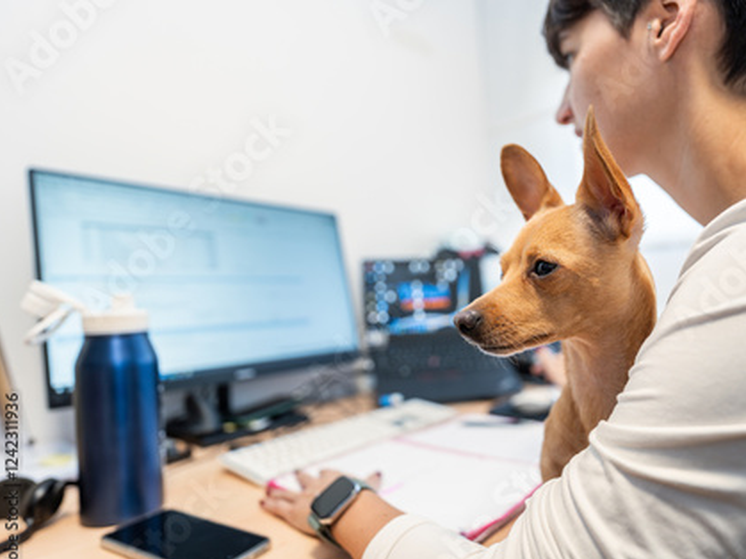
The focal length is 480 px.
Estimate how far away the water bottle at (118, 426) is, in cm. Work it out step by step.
Opposite edges: (115, 296), (125, 523)
True size ≈ 29.0 cm
Apparent size = √((125 - 115)² + (523 - 296)²) = 227 px
Depth = focal length × true size / apparent size = 480 × 29.0 / 227 = 61.3 cm
